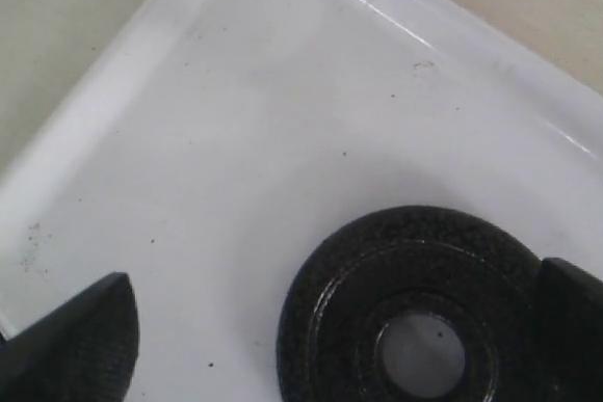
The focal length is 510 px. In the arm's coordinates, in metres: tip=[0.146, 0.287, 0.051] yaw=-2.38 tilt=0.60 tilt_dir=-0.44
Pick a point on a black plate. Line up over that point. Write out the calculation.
Black plate: at (343, 312)
Where the gripper would land: (365, 297)
Gap right in the image: about -0.007 m
Gap up in the image: about -0.004 m
Image right, in the arm's axes = (cos(yaw), sin(yaw)) = (cos(-2.38), sin(-2.38)) = (-0.724, -0.690)
Image up, in the arm's axes = (-sin(yaw), cos(yaw)) = (0.690, -0.724)
Move = gap right * image right + gap up * image up = -0.007 * (-0.724, -0.690) + (-0.004) * (0.690, -0.724) = (0.002, 0.008) m
Target = tip + move = (0.146, 0.287) + (0.002, 0.008) = (0.148, 0.295) m
Distance to move = sqrt(0.002^2 + 0.008^2) = 0.008 m
Already lined up (within 0.02 m)? 0.008 < 0.02, so yes
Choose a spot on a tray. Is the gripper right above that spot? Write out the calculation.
Tray: at (208, 94)
Where the gripper would land: (365, 297)
Gap right in the image: about -0.065 m
Gap up in the image: about 0.075 m
Image right, in the arm's axes = (cos(yaw), sin(yaw)) = (cos(-2.38), sin(-2.38)) = (-0.724, -0.690)
Image up, in the arm's axes = (-sin(yaw), cos(yaw)) = (0.690, -0.724)
Move = gap right * image right + gap up * image up = -0.065 * (-0.724, -0.690) + 0.075 * (0.690, -0.724) = (0.099, -0.009) m
Target = tip + move = (0.146, 0.287) + (0.099, -0.009) = (0.245, 0.278) m
Distance to move = sqrt(0.099^2 + (-0.009)^2) = 0.099 m
Lined up (within 0.02 m)? 0.099 >= 0.02, so no
